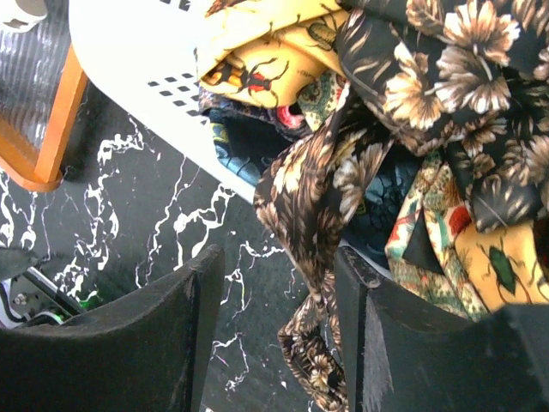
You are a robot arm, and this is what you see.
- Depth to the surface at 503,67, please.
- 107 millimeters.
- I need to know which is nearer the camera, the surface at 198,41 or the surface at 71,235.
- The surface at 198,41.
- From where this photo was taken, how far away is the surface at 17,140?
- 406 millimeters.
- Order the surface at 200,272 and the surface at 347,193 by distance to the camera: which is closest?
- The surface at 200,272.
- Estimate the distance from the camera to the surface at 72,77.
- 335 millimeters.
